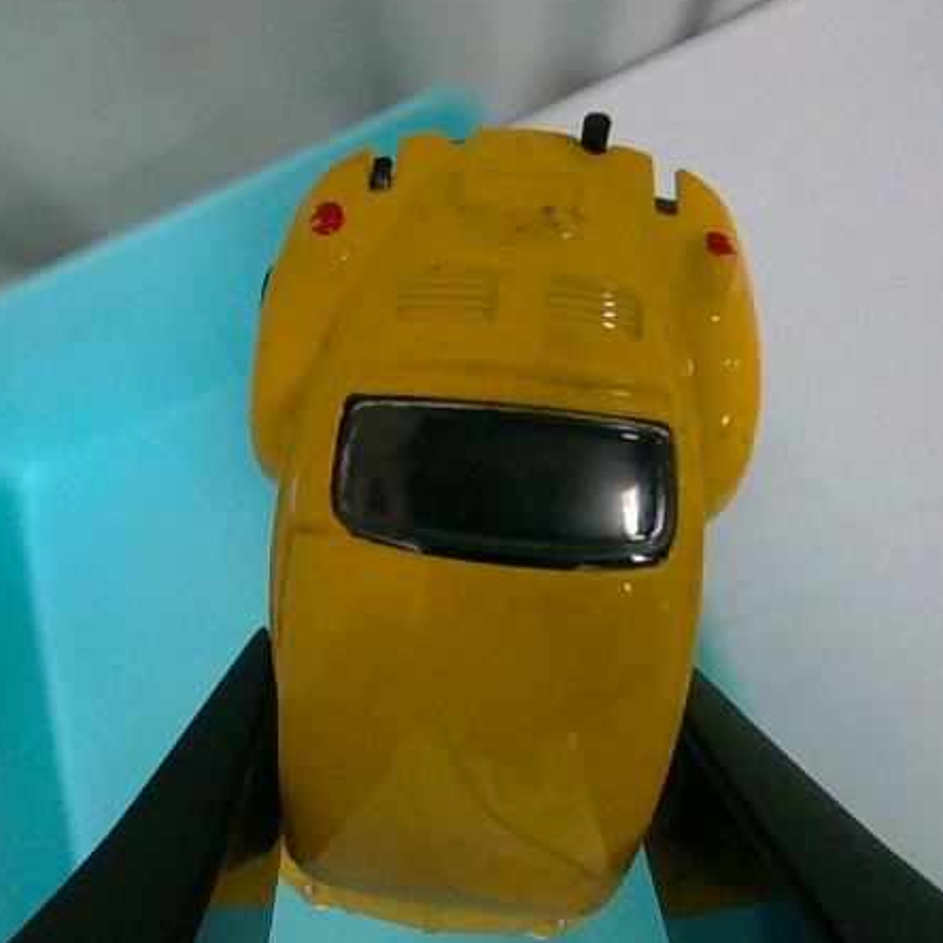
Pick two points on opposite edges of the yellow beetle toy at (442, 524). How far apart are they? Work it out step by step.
True size ≈ 3.5 cm
Edges: (277, 524), (704, 524)
Size in the image = 704 - 277 = 427 px
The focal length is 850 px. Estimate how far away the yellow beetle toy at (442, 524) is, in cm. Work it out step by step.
Depth = focal length · true size / size in the image = 850 · 3.5 / 427 = 7.0 cm
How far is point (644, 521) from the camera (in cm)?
6.6
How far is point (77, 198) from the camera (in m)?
0.294
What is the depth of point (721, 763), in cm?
7.1
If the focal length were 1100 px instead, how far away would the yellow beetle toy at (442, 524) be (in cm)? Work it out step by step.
Depth = focal length · true size / size in the image = 1100 · 3.5 / 427 = 9.0 cm
